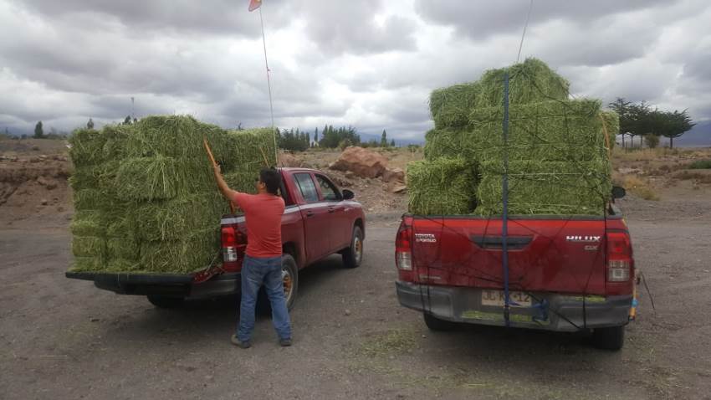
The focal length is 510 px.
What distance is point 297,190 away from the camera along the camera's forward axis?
22.3 feet

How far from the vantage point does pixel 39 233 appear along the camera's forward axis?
48.3 feet

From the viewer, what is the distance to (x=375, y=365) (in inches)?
178

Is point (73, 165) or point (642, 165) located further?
point (642, 165)

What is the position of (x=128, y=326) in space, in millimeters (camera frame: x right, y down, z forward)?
(-2585, 1442, 5805)

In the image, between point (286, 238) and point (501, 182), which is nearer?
point (501, 182)

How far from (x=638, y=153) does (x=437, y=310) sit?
37.2 m

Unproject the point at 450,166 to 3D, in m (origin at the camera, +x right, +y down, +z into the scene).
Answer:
(0.91, -0.32, 4.88)

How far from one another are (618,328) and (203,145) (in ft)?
14.5

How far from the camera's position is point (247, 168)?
6266 millimetres

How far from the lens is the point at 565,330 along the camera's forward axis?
399 cm

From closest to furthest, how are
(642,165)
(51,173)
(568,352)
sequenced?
(568,352), (51,173), (642,165)

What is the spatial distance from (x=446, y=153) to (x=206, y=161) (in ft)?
8.46

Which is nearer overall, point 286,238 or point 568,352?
point 568,352

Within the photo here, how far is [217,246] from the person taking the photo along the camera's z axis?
5.44 meters

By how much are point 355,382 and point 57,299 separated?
16.5 feet

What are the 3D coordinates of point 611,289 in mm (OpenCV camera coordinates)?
(1950, 677, 3879)

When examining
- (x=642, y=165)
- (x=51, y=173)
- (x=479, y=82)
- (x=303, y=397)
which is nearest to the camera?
(x=303, y=397)

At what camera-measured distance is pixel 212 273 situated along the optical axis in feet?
17.0

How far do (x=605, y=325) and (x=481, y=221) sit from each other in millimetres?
1221

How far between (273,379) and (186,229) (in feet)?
5.69

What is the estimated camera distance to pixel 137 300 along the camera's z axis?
698cm

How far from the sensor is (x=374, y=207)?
18266mm
